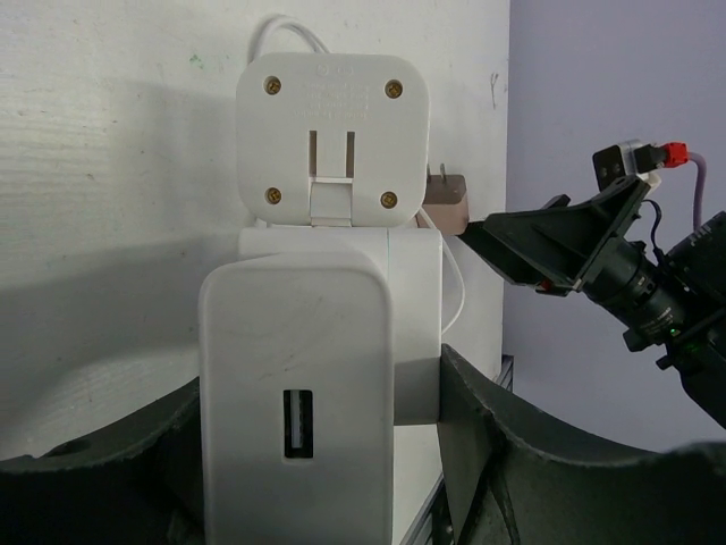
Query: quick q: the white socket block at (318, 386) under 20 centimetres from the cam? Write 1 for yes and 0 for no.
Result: 1
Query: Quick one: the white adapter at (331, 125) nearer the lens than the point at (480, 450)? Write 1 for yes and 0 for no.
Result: 0
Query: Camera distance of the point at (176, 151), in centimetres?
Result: 16.9 centimetres
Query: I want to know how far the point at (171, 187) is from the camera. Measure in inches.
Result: 6.6 inches
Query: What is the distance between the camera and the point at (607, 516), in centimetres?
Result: 4.8 centimetres
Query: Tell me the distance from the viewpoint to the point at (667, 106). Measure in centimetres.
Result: 61.7 centimetres
